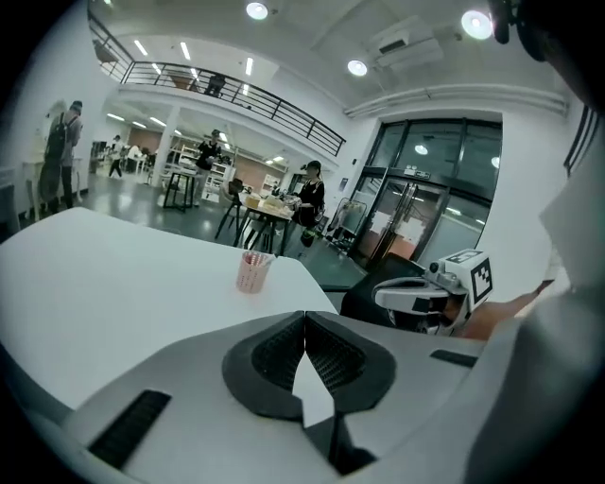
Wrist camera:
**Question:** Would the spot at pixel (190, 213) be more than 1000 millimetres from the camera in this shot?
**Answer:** yes

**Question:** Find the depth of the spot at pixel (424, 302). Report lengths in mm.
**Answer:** Its depth is about 147 millimetres.

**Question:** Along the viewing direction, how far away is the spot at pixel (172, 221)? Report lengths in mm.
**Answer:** It's about 1851 millimetres away.

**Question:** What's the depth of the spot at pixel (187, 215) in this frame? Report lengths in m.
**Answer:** Close to 2.310 metres.

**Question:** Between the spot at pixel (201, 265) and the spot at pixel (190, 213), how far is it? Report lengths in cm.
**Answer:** Close to 291.5 centimetres.

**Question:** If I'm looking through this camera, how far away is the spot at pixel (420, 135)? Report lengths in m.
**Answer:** Roughly 2.725 metres.

